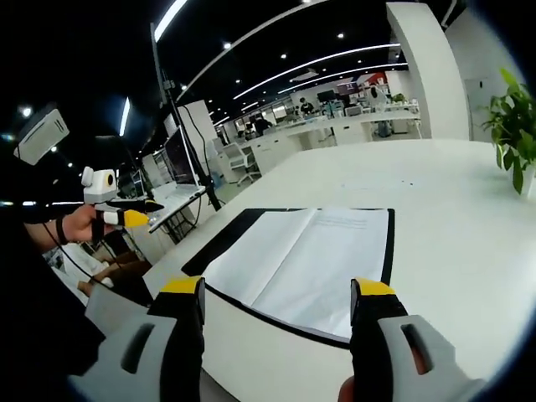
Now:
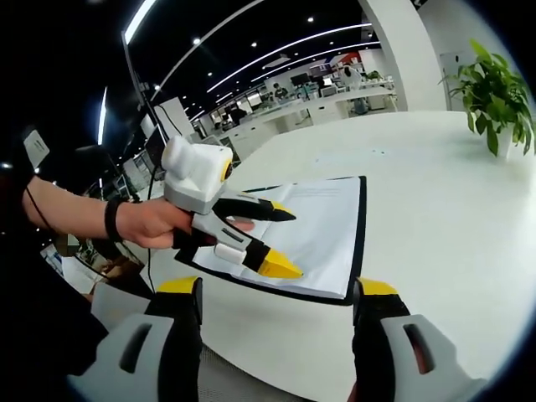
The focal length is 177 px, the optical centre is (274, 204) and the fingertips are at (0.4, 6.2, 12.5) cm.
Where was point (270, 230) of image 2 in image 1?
[291, 257]
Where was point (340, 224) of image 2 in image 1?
[366, 260]
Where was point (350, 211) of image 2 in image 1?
[377, 247]
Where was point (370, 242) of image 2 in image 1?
[396, 278]
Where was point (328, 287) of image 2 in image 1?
[348, 333]
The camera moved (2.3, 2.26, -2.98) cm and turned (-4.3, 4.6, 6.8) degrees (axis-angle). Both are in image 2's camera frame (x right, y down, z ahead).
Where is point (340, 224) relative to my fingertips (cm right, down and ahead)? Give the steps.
Same point in image 1: (366, 260)
Lens distortion: too large to triangulate
Estimated depth ≈ 30.7 cm
Right of the camera ≈ 12.0 cm
Down from the camera ≈ 3.5 cm
From the fingertips = (right, down, depth) - fingertips = (12.0, 3.5, 30.7) - (0.4, 6.2, 12.5) = (11.6, -2.7, 18.2) cm
Between the fingers? no
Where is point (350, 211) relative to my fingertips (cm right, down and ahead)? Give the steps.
Same point in image 1: (377, 247)
Lens distortion: too large to triangulate
Estimated depth ≈ 32.2 cm
Right of the camera ≈ 14.7 cm
Down from the camera ≈ 1.3 cm
From the fingertips = (right, down, depth) - fingertips = (14.7, 1.3, 32.2) - (0.4, 6.2, 12.5) = (14.3, -4.9, 19.7) cm
Between the fingers? no
